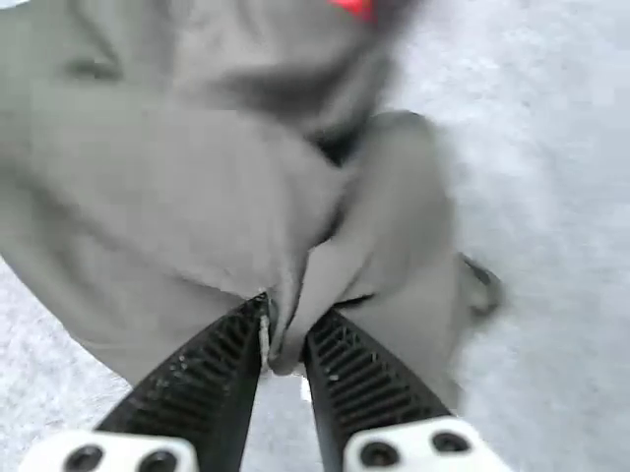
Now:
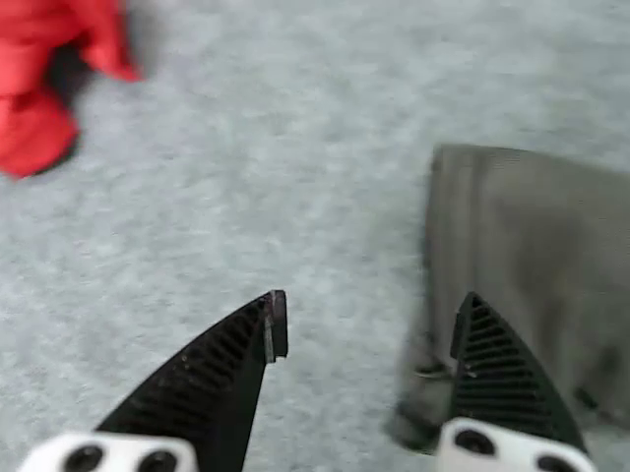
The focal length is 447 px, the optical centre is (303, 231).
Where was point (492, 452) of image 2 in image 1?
on the gripper
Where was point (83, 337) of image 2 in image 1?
out of view
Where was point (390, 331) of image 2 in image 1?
out of view
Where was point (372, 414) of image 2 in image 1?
out of view
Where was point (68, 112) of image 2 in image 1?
hidden
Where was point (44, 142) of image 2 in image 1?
hidden
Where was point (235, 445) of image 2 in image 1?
on the gripper
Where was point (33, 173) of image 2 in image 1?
hidden
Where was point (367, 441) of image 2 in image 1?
out of view
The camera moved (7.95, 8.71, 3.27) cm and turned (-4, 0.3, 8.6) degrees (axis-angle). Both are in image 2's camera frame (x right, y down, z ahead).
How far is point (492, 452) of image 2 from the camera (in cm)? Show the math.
Match in image 1: it moves with the camera, so can't triangulate
Depth by eye ≈ 7.1 cm
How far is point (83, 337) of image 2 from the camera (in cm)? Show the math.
Match in image 1: out of view, so can't triangulate
Depth by eye ≈ 22.0 cm
